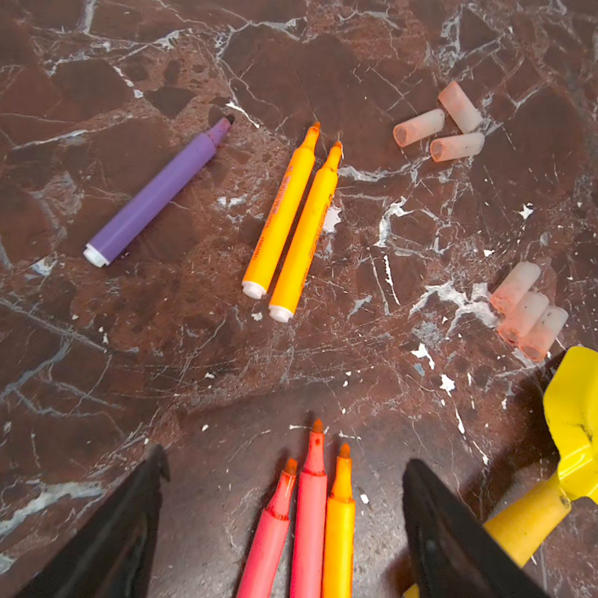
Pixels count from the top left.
1. Toward the purple pen at (107, 245), how far does the orange marker pen at (320, 195) need to go in each camera direction: left/right, up/down, forward/back? A rough figure will do.
Left 12 cm / down 3 cm / back 3 cm.
2. Toward the purple pen at (107, 245): must the pale pink pen cap at (537, 340) shift left or right in the frame?
Left.
